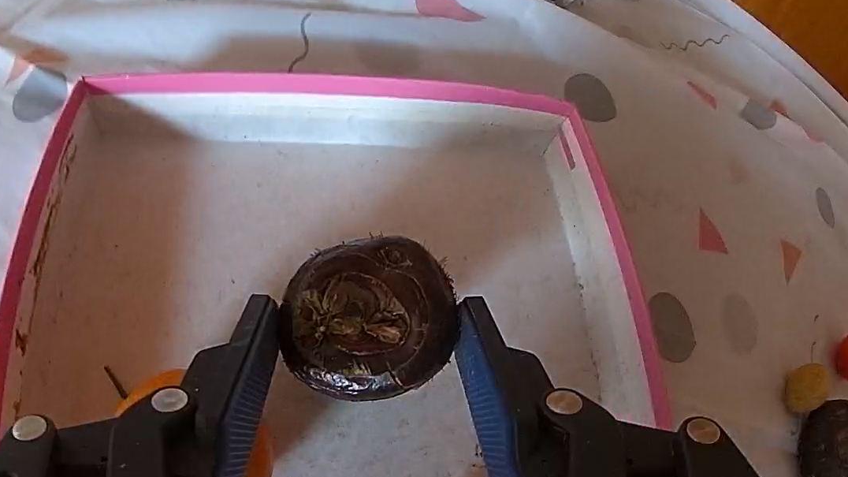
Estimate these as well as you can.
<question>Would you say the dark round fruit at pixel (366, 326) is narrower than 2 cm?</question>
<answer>No.</answer>
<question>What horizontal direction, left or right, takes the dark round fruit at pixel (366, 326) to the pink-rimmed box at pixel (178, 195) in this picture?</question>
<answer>Left.</answer>
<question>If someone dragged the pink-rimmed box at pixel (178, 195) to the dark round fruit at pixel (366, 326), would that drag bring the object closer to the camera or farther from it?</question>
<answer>Closer.</answer>
